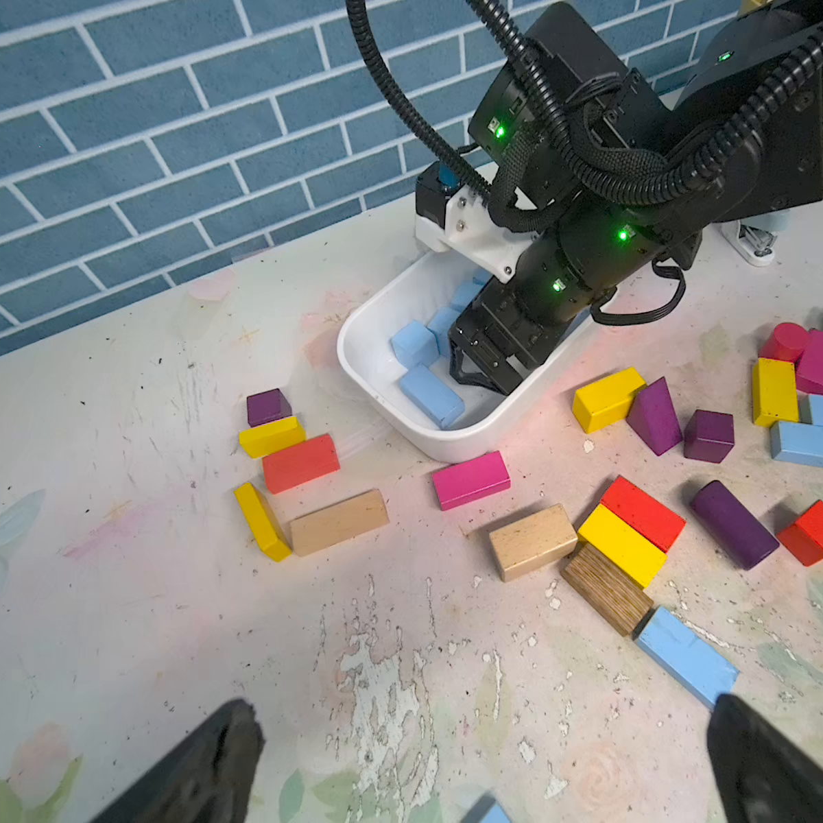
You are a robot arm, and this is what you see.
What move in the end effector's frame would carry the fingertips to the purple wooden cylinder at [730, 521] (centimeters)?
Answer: right by 18.1 cm, down by 11.1 cm and forward by 21.0 cm
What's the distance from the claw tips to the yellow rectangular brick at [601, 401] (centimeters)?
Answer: approx. 31.8 cm
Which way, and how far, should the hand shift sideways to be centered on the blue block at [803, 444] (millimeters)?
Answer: right by 262 mm
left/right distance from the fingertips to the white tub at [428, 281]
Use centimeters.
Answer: left by 4.8 cm
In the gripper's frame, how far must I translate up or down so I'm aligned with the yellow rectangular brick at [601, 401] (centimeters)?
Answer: down by 5.9 cm
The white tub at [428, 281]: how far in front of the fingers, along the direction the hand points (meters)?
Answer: approx. 0.385 m
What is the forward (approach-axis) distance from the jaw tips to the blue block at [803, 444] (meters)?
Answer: approx. 0.268 m
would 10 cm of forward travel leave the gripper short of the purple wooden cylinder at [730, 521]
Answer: yes
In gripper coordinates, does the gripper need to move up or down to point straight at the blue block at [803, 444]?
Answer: down
